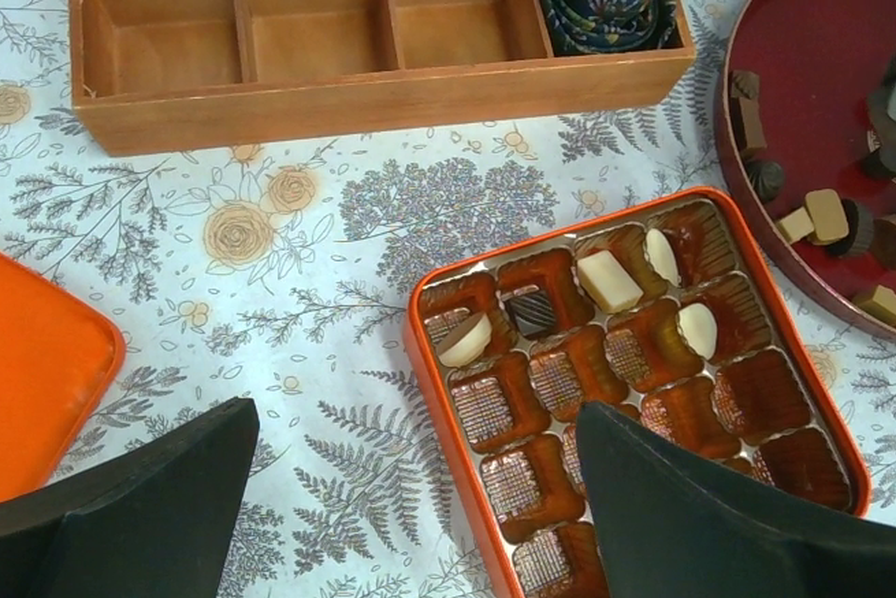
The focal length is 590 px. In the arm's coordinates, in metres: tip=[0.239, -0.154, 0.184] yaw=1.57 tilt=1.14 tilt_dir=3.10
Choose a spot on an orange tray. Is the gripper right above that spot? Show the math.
Orange tray: pixel (739, 404)
Where the gripper would land: (392, 453)
Gap right in the image ≈ 0.197 m
Gap up in the image ≈ 0.028 m
Image right, in the arm's axes = (cos(yaw), sin(yaw)) = (cos(1.57), sin(1.57)) = (0.001, 1.000)
Image up, in the arm's axes = (-sin(yaw), cos(yaw)) = (-1.000, 0.001)
Move = gap right · image right + gap up · image up = 0.197 · (0.001, 1.000) + 0.028 · (-1.000, 0.001) = (-0.028, 0.197) m
Goal = tip + move = (0.239, -0.154) + (-0.028, 0.197) = (0.211, 0.043) m
Distance to move = √((-0.028)² + 0.197²) = 0.199 m
Lined up (within 0.02 m)? 0.199 ≥ 0.02, so no
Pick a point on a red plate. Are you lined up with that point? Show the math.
Red plate: pixel (820, 44)
Where the gripper would land: (392, 453)
Gap right in the image ≈ 0.293 m
Gap up in the image ≈ 0.280 m
Image right, in the arm's axes = (cos(yaw), sin(yaw)) = (cos(1.57), sin(1.57)) = (0.001, 1.000)
Image up, in the arm's axes = (-sin(yaw), cos(yaw)) = (-1.000, 0.001)
Move = gap right · image right + gap up · image up = 0.293 · (0.001, 1.000) + 0.280 · (-1.000, 0.001) = (-0.280, 0.293) m
Goal = tip + move = (0.239, -0.154) + (-0.280, 0.293) = (-0.041, 0.139) m
Distance to move = √((-0.280)² + 0.293²) = 0.405 m
Lined up (within 0.02 m)? 0.405 ≥ 0.02, so no
